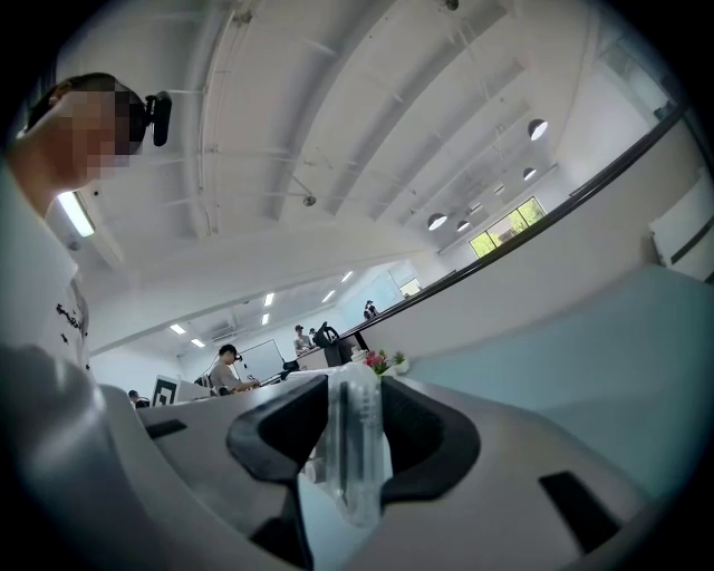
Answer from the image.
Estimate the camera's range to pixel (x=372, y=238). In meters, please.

4.4 metres

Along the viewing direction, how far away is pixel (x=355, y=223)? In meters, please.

4.2 metres

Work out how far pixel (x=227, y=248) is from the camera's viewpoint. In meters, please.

2.3 metres

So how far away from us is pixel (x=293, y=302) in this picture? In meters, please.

5.6 metres

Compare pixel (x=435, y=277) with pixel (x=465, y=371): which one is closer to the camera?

Pixel (x=465, y=371)

